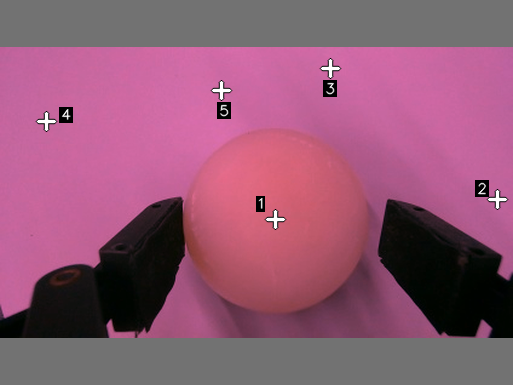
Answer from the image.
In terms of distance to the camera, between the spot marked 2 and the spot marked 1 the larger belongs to the spot marked 2.
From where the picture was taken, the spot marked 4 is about 14.3 cm away.
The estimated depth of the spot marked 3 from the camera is 14.1 cm.
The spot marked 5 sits 14.1 cm from the camera.
